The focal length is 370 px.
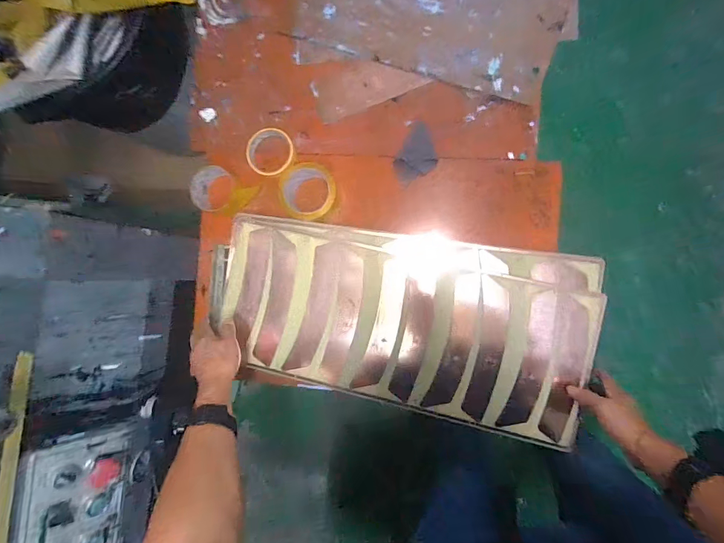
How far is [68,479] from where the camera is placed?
0.533 meters

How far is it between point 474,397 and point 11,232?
671mm

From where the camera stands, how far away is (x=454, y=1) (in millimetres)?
662

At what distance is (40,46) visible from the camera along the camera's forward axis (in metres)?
0.756

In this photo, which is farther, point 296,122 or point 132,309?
point 296,122

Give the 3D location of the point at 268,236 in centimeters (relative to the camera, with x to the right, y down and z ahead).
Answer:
(-16.5, -6.1, 65.4)

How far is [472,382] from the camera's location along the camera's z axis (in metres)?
0.613

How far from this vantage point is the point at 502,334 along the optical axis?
24.06 inches

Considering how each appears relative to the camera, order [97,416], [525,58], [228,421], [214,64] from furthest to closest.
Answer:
[214,64]
[525,58]
[97,416]
[228,421]

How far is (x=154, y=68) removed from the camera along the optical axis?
2.953 feet

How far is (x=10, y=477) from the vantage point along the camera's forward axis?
0.486m

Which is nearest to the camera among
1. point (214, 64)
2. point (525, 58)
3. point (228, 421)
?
point (228, 421)

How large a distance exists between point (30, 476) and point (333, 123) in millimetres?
709

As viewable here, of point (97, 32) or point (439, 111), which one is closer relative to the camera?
point (439, 111)

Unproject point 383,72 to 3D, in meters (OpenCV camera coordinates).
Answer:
(0.040, -0.362, 0.675)

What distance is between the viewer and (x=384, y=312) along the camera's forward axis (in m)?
0.635

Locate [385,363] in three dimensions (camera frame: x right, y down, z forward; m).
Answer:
(0.040, 0.156, 0.629)

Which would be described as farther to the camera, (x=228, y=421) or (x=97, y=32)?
(x=97, y=32)

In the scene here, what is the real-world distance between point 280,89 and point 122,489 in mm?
741

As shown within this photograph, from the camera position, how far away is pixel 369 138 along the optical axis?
2.273 ft

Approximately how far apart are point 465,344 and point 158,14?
3.165 feet

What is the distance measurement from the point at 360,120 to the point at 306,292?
0.333m

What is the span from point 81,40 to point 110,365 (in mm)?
698
